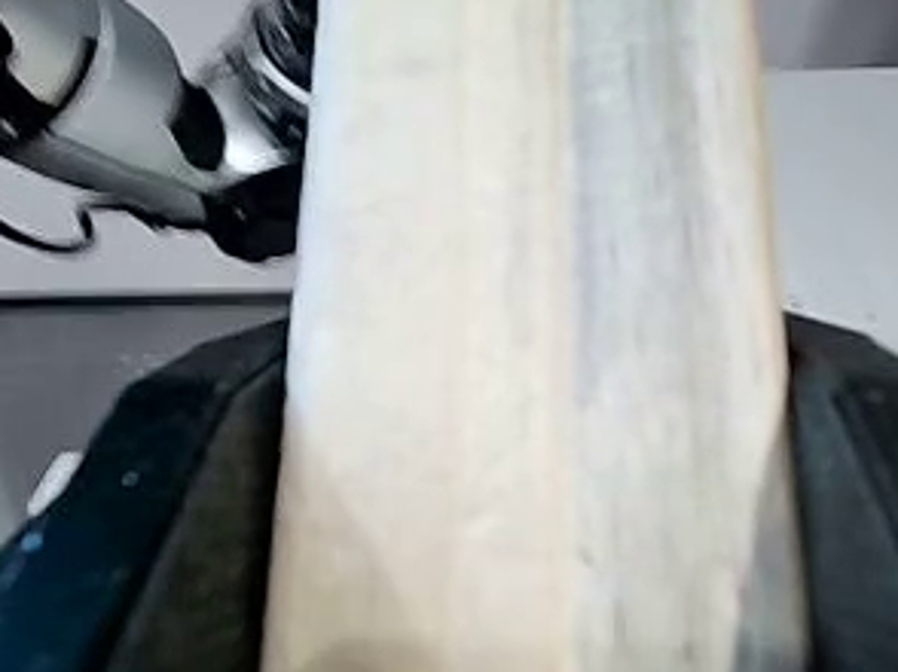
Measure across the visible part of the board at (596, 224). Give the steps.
Real size ~ 4.1 cm
Edge pixels: (304, 213), (771, 232)
Size in pixels = sqrt((771 - 304)**2 + (232 - 213)**2) = 467 px
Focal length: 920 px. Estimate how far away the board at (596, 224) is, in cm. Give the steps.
Depth = focal length * real size / size in pixels = 920 * 4.1 / 467 = 8.1 cm
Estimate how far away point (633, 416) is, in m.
0.074
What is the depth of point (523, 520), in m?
0.071
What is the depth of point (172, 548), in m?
0.060
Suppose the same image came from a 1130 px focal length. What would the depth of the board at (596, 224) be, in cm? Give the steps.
Depth = focal length * real size / size in pixels = 1130 * 4.1 / 467 = 9.9 cm
